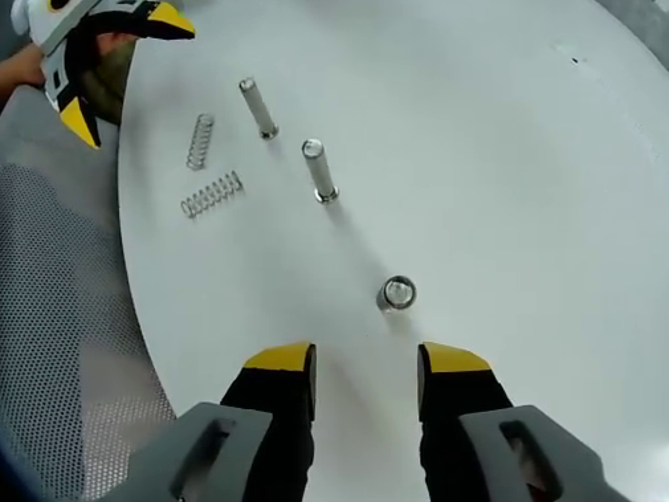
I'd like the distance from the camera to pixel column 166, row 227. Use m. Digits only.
0.201
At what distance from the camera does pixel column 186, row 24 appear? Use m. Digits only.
0.132
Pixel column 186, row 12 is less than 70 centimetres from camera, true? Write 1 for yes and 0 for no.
1
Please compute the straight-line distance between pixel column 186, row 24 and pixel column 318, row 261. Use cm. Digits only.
20.2
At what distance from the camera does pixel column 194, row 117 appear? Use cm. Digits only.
22.9
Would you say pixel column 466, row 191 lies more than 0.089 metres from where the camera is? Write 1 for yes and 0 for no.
1
